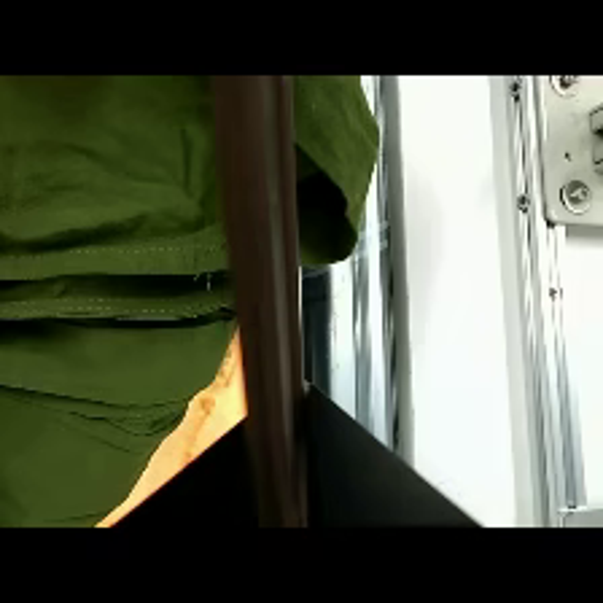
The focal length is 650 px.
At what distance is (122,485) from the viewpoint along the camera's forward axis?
0.256 meters

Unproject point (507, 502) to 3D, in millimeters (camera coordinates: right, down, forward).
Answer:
(121, 102, 345)

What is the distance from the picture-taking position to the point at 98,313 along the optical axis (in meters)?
0.224

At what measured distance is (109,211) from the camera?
223mm

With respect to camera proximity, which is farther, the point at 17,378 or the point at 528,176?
the point at 528,176

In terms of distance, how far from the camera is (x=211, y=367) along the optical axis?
25.3 cm

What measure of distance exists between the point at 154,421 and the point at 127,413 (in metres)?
0.013

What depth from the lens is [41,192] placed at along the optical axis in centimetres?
21.9

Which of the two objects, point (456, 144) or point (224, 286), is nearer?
point (224, 286)

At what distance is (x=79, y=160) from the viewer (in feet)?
0.737

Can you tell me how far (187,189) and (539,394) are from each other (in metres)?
0.229

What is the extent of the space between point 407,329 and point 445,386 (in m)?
0.036

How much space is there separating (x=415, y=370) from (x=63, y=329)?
18.7 cm

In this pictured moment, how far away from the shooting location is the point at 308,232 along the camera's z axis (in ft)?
0.780

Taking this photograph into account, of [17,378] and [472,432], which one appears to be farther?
[472,432]

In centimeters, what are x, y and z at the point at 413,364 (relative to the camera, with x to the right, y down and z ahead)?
(6.9, 2.8, 33.9)

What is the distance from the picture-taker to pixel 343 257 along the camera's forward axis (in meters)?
0.239

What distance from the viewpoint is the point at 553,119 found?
355 mm

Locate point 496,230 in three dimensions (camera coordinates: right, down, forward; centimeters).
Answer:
(12.0, -4.6, 36.1)

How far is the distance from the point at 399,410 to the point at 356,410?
2.3 centimetres

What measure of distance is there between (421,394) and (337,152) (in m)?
0.159
